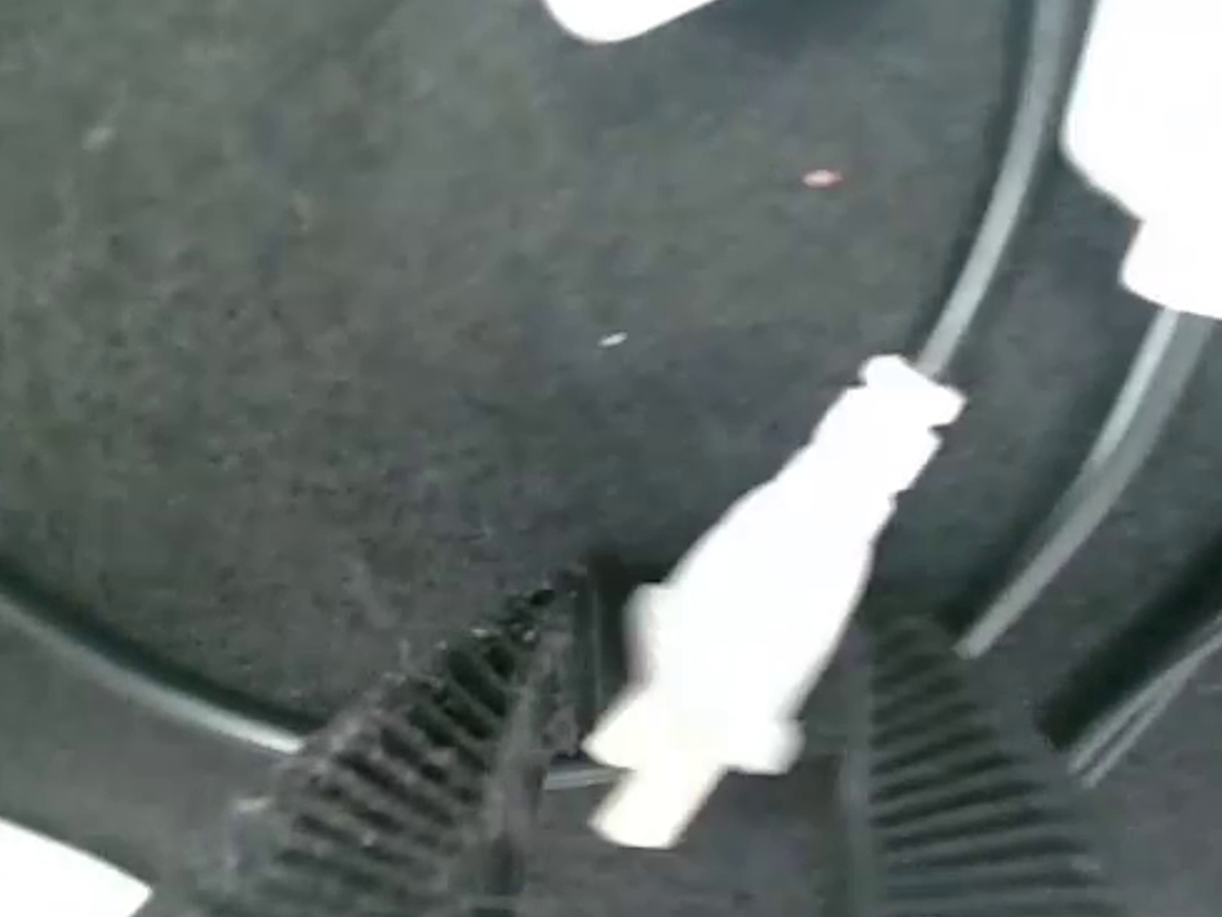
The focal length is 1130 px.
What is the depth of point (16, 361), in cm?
11.2
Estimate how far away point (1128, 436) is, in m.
0.112
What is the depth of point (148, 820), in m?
0.142
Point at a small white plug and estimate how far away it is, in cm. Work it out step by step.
Location: (733, 638)
Edges: (634, 842), (852, 387)
Size in the image = √((852 − 634)² + (842 − 387)²) = 505 px
Real size ≈ 5.4 cm
Depth = focal length × real size ÷ size in the image = 1130 × 5.4 ÷ 505 = 12.1 cm
